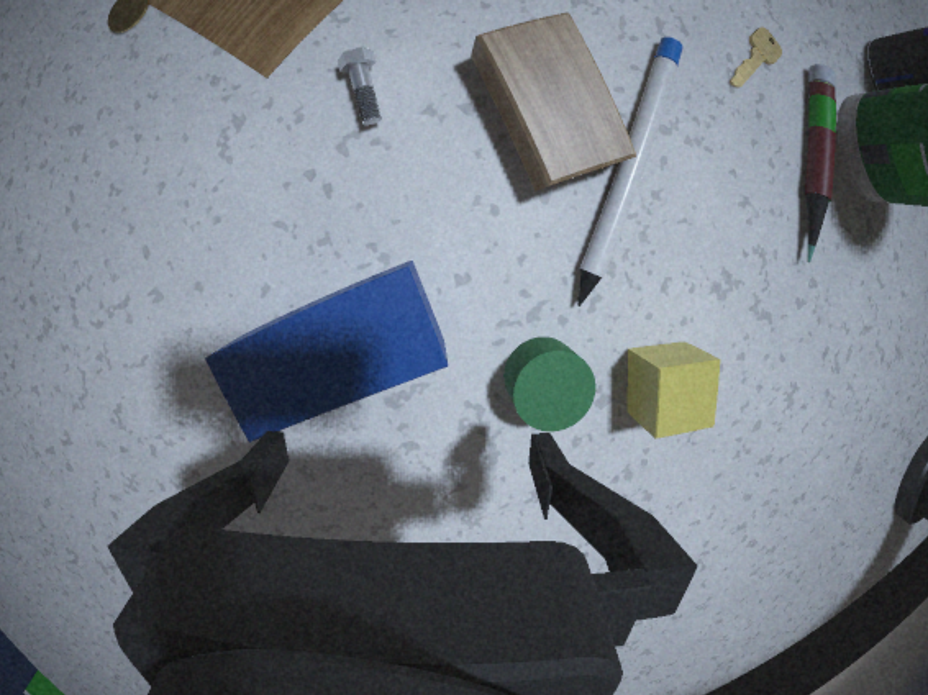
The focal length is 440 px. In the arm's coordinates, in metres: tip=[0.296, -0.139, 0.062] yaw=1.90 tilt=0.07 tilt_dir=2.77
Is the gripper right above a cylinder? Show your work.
Cylinder: at (550, 384)
Where the gripper would land: (409, 401)
Gap right in the image ~ 0.054 m
Gap up in the image ~ 0.014 m
Image right, in the arm's axes = (cos(yaw), sin(yaw)) = (cos(1.90), sin(1.90)) = (-0.323, 0.946)
Image up, in the arm's axes = (-sin(yaw), cos(yaw)) = (-0.946, -0.323)
Move = gap right * image right + gap up * image up = 0.054 * (-0.323, 0.946) + 0.014 * (-0.946, -0.323) = (-0.031, 0.047) m
Goal = tip + move = (0.296, -0.139) + (-0.031, 0.047) = (0.265, -0.092) m
Distance to move = sqrt((-0.031)**2 + 0.047**2) = 0.056 m
Lined up (within 0.02 m)? 0.056 >= 0.02, so no
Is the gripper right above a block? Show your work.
Block: at (330, 353)
Where the gripper would land: (409, 401)
Gap right in the image ~ -0.024 m
Gap up in the image ~ 0.032 m
Image right, in the arm's axes = (cos(yaw), sin(yaw)) = (cos(1.90), sin(1.90)) = (-0.323, 0.946)
Image up, in the arm's axes = (-sin(yaw), cos(yaw)) = (-0.946, -0.323)
Move = gap right * image right + gap up * image up = -0.024 * (-0.323, 0.946) + 0.032 * (-0.946, -0.323) = (-0.023, -0.033) m
Goal = tip + move = (0.296, -0.139) + (-0.023, -0.033) = (0.273, -0.172) m
Distance to move = sqrt((-0.023)**2 + (-0.033)**2) = 0.040 m
Lined up (within 0.02 m)? 0.040 >= 0.02, so no
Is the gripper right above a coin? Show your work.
Coin: at (127, 13)
Where the gripper would land: (409, 401)
Gap right in the image ~ -0.134 m
Gap up in the image ~ 0.199 m
Image right, in the arm's axes = (cos(yaw), sin(yaw)) = (cos(1.90), sin(1.90)) = (-0.323, 0.946)
Image up, in the arm's axes = (-sin(yaw), cos(yaw)) = (-0.946, -0.323)
Move = gap right * image right + gap up * image up = -0.134 * (-0.323, 0.946) + 0.199 * (-0.946, -0.323) = (-0.145, -0.191) m
Goal = tip + move = (0.296, -0.139) + (-0.145, -0.191) = (0.151, -0.330) m
Distance to move = sqrt((-0.145)**2 + (-0.191)**2) = 0.240 m
Lined up (within 0.02 m)? 0.240 >= 0.02, so no
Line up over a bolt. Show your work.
Bolt: at (361, 81)
Where the gripper would land: (409, 401)
Gap right in the image ~ -0.015 m
Gap up in the image ~ 0.131 m
Image right, in the arm's axes = (cos(yaw), sin(yaw)) = (cos(1.90), sin(1.90)) = (-0.323, 0.946)
Image up, in the arm's axes = (-sin(yaw), cos(yaw)) = (-0.946, -0.323)
Move = gap right * image right + gap up * image up = -0.015 * (-0.323, 0.946) + 0.131 * (-0.946, -0.323) = (-0.119, -0.057) m
Goal = tip + move = (0.296, -0.139) + (-0.119, -0.057) = (0.177, -0.196) m
Distance to move = sqrt((-0.119)**2 + (-0.057)**2) = 0.132 m
Lined up already (within 0.02 m)? 0.132 >= 0.02, so no
